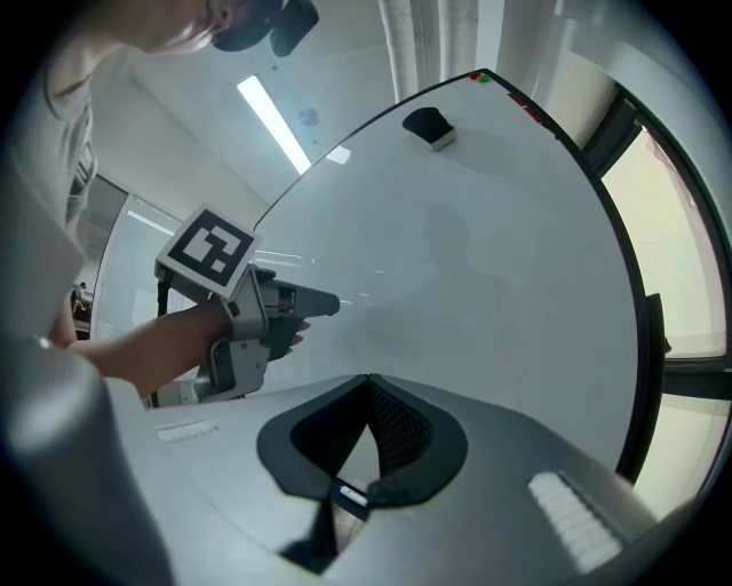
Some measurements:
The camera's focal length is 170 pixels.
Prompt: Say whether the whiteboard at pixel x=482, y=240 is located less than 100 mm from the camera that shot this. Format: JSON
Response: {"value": false}

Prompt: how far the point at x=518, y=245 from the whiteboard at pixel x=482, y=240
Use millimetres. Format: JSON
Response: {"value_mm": 45}

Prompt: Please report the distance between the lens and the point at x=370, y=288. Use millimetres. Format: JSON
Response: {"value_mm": 283}

